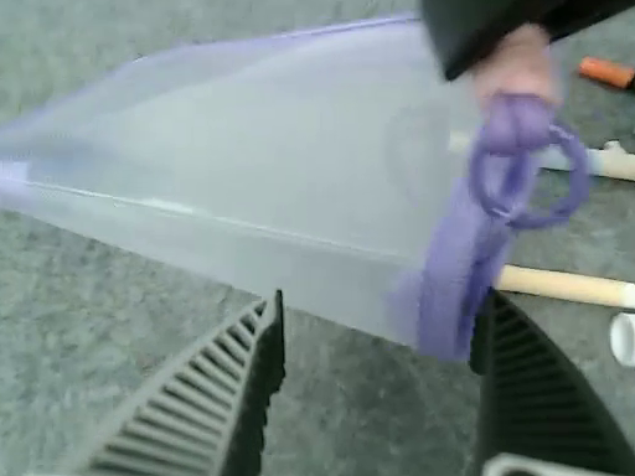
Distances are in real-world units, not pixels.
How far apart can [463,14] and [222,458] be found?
0.077m

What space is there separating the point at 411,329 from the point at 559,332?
0.201 ft

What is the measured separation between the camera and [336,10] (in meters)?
0.330

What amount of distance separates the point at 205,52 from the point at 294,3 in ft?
0.219

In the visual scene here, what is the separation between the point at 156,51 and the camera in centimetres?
30.8

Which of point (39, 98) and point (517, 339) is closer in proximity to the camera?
point (517, 339)

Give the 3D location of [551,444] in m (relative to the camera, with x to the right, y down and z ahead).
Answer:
(0.034, 0.030, 0.082)

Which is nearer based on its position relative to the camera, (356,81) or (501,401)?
(501,401)

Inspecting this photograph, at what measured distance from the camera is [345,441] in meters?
0.205

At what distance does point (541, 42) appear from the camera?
109mm

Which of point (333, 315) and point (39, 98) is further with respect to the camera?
point (39, 98)

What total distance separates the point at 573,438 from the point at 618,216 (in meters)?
0.205

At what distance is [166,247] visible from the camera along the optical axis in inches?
9.64

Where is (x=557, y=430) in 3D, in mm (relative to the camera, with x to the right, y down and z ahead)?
(36, 29, 85)

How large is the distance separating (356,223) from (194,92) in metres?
0.120

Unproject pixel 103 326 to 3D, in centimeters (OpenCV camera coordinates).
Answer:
(-8.5, 3.5, 22.6)

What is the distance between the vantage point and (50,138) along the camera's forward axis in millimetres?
274

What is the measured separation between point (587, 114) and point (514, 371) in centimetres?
23.4

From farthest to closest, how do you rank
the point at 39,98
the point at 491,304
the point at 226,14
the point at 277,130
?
the point at 226,14
the point at 39,98
the point at 277,130
the point at 491,304

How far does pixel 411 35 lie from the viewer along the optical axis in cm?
30.2

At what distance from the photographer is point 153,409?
0.091 m

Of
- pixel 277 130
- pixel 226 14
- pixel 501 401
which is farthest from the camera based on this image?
pixel 226 14

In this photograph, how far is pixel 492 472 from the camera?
7.5 cm
